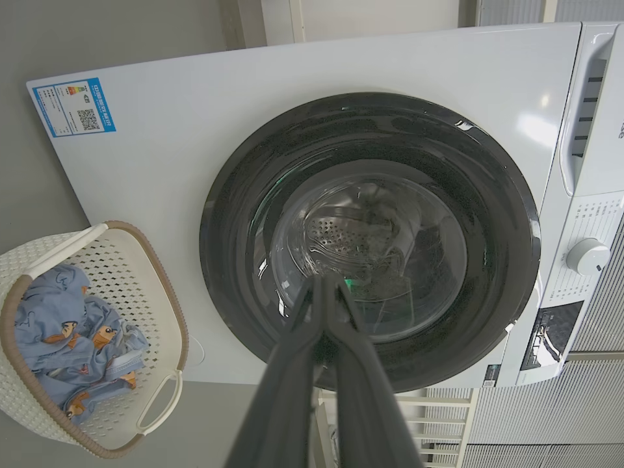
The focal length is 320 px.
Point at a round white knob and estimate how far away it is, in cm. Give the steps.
Pixel: (587, 256)
Edge pixels: (577, 272), (599, 241)
Span in the image = √((599 - 577)² + (272 - 241)²) = 38 px
Physical span ≈ 5.1 cm
Distance from the camera = focal length × physical span / span in the image = 320 × 5.1 / 38 = 42.9 cm
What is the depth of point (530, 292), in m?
0.42
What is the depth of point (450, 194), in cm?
40.4
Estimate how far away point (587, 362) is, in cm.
137.4
